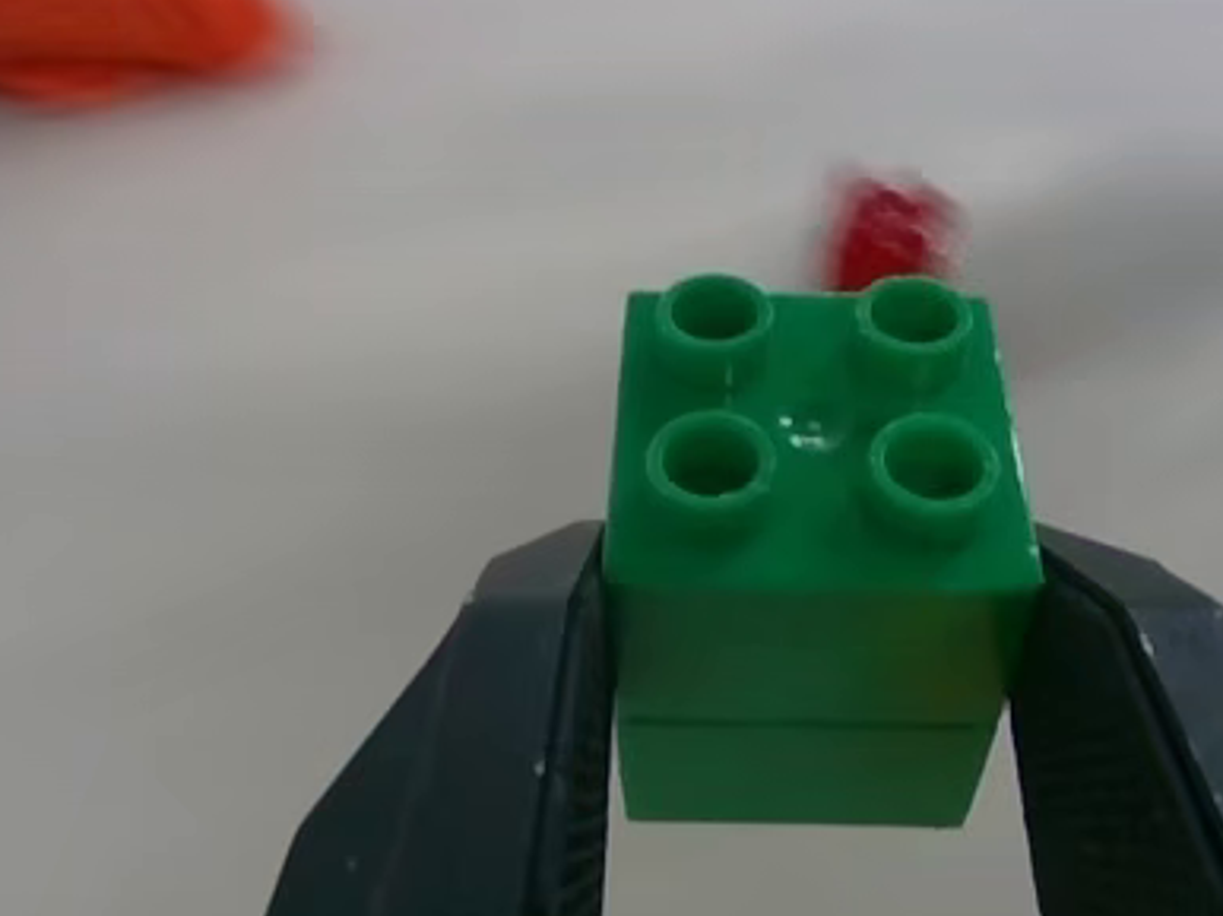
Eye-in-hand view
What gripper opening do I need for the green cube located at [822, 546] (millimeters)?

Best guess: 31mm.

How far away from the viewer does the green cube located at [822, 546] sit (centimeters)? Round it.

The depth is 9cm.

